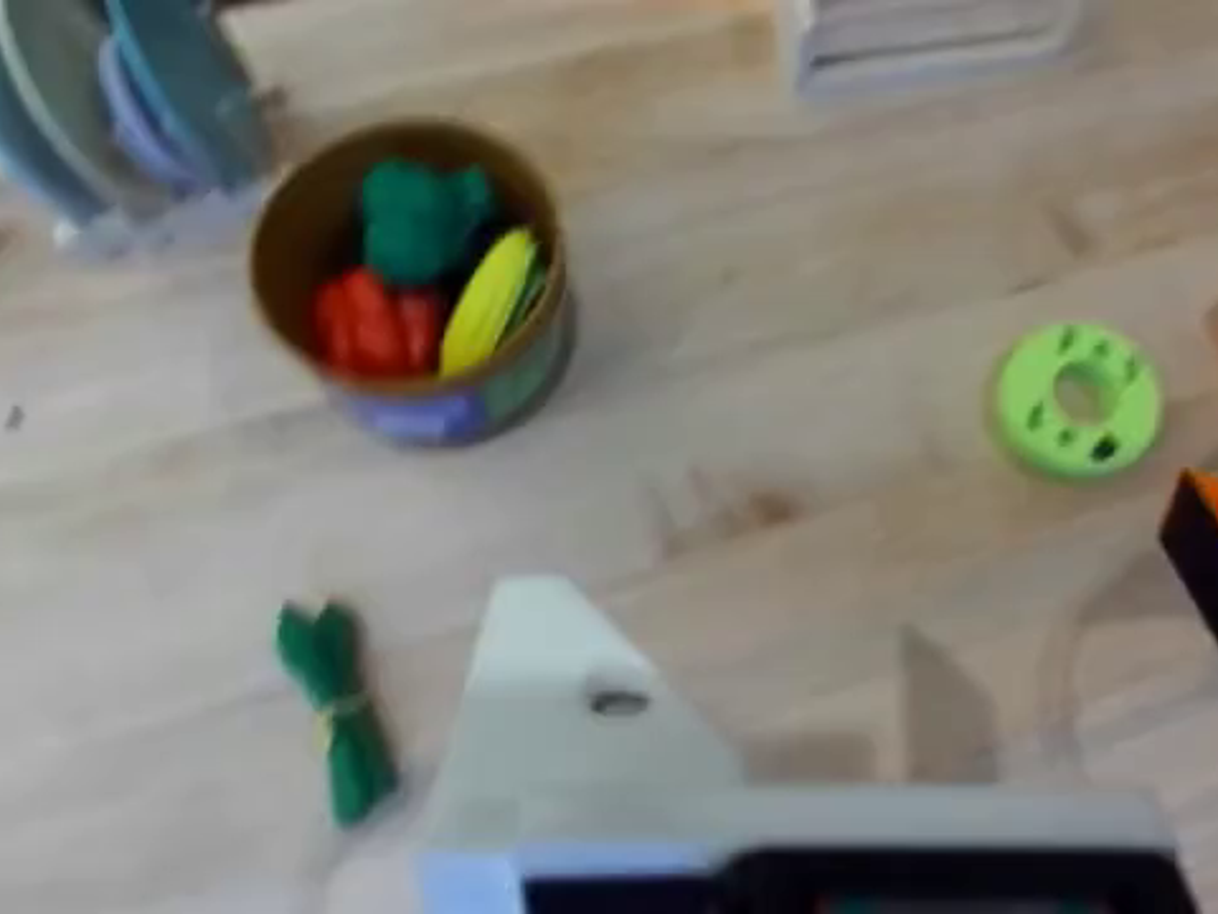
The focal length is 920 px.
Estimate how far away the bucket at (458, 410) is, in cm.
44.0
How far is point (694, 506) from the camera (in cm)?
49.1
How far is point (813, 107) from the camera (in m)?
0.576
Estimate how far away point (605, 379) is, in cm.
51.1
